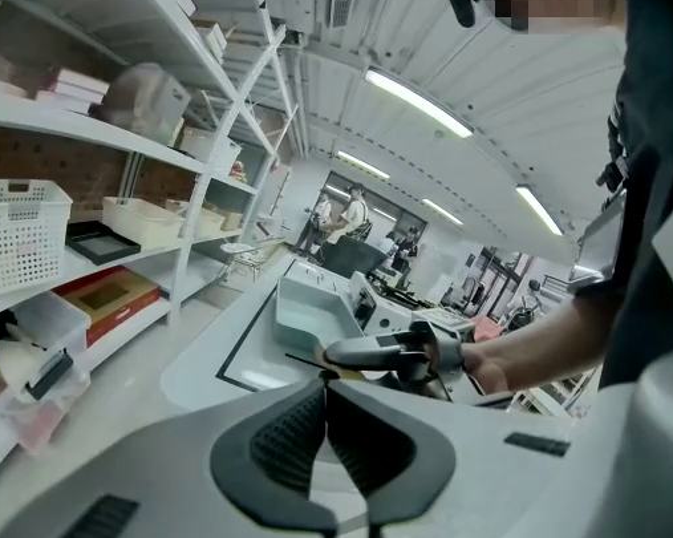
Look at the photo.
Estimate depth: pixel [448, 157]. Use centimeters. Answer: 289.1 centimeters
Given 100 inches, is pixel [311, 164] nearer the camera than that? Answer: no
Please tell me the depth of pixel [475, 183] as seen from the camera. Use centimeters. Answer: 314.7 centimeters
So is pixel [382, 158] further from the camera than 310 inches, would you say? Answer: no
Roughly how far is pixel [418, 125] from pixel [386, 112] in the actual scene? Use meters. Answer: 0.486 meters
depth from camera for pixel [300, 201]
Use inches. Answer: 184.4 inches
